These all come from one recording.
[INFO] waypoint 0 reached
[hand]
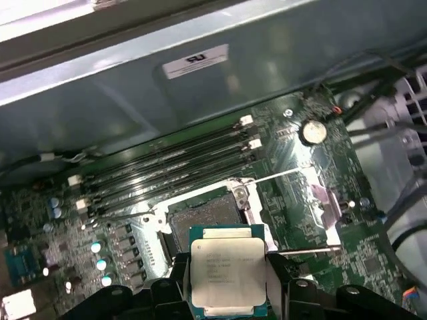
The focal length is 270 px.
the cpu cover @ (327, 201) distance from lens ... 22.5 centimeters.
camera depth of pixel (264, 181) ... 22.8 centimeters.
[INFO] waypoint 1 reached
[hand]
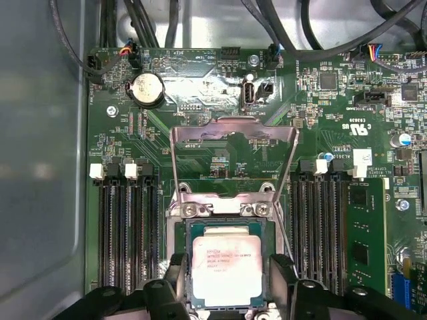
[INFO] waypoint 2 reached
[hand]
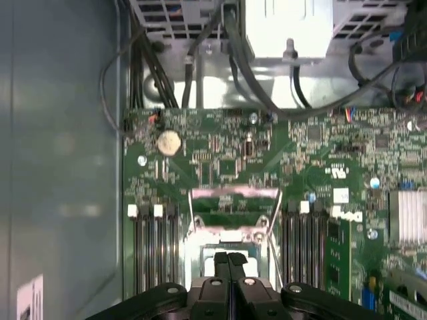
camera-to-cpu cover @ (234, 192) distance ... 22.4 centimeters.
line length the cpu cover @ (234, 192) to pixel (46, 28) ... 16.5 centimeters.
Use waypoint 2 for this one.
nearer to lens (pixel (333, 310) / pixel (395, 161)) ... Pixel (333, 310).
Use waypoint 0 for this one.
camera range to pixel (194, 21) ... 8.3 centimeters.
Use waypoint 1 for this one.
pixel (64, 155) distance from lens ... 15.1 centimeters.
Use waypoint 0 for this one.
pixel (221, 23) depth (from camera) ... 8.3 centimeters.
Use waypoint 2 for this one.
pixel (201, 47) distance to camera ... 23.8 centimeters.
